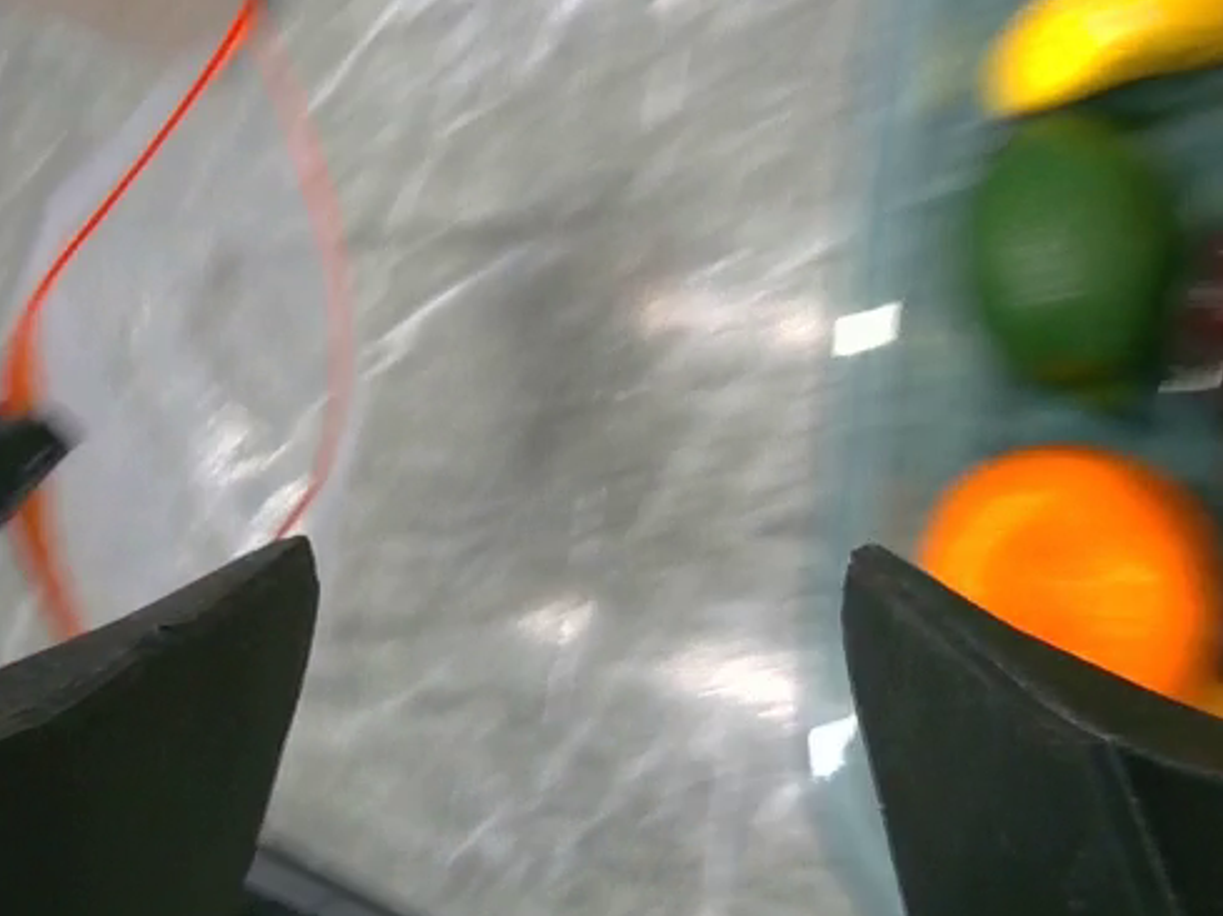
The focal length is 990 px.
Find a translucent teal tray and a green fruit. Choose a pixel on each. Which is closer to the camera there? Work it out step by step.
Translucent teal tray: pixel (929, 406), depth ≈ 34.5 cm
Green fruit: pixel (1074, 226), depth ≈ 26.7 cm
Comparison: 26.7 < 34.5
Answer: green fruit
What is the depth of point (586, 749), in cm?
40.7
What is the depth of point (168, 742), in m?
0.102
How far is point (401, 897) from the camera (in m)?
0.452
